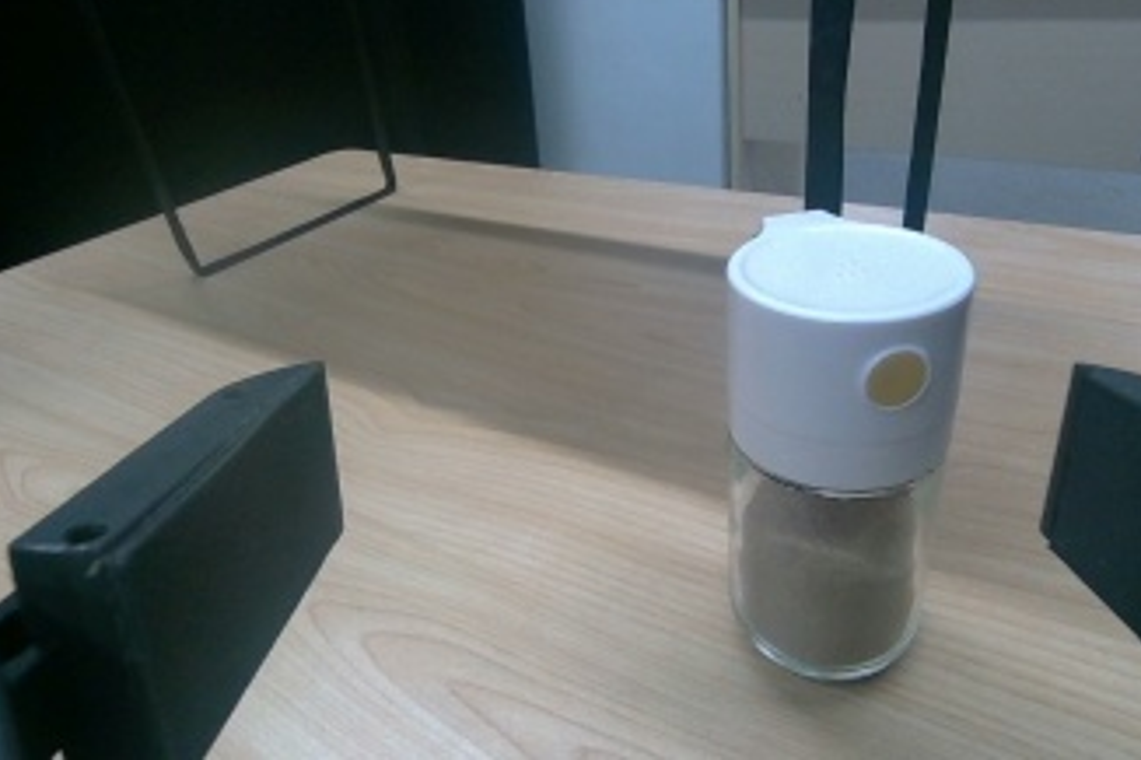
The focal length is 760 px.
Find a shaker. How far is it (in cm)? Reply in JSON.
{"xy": [845, 460], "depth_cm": 22.5}
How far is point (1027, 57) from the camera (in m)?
1.558
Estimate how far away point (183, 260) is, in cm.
74.0
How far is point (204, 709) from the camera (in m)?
0.069
